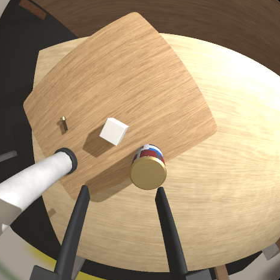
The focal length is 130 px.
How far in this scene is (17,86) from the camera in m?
1.182

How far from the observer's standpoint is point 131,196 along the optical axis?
1.249ft

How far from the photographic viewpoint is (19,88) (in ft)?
3.892

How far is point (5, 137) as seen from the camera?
1381 millimetres

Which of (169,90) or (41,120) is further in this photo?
(41,120)

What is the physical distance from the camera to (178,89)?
1.012 ft

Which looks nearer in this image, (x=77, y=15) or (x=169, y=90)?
(x=169, y=90)

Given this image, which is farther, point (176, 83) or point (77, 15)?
point (77, 15)

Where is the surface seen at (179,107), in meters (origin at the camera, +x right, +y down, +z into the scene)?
(0.103, -0.082, 0.318)

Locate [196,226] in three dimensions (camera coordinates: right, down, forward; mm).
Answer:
(229, 333, 392)

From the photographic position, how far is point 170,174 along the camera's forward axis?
356 millimetres

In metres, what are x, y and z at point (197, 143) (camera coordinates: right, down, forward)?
(0.158, 0.011, 0.332)

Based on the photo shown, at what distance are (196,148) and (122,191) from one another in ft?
0.835

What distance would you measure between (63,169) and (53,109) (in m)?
0.201

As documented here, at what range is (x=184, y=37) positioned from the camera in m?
0.275

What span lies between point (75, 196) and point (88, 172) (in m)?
0.133

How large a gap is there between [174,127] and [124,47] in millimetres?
261

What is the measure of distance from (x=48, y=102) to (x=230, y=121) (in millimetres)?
577

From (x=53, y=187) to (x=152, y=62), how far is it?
1.851 feet

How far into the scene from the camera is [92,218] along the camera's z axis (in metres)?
0.420

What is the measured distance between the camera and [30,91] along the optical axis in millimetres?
1184
